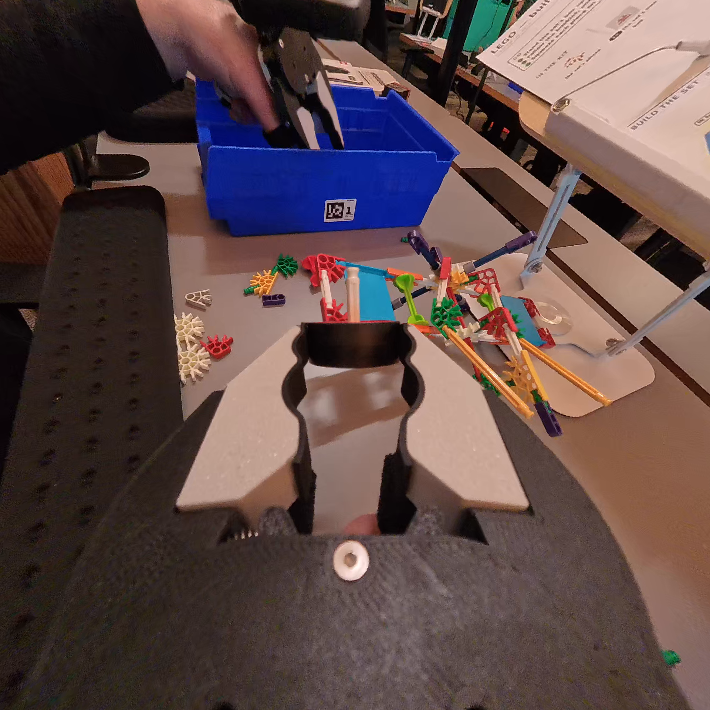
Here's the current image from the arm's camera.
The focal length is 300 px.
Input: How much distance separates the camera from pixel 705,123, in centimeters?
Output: Depth: 21 centimetres.
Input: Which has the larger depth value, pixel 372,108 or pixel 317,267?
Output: Pixel 372,108.
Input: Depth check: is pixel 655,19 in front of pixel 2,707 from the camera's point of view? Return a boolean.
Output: false
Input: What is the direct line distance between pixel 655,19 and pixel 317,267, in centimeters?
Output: Looks like 34 centimetres.
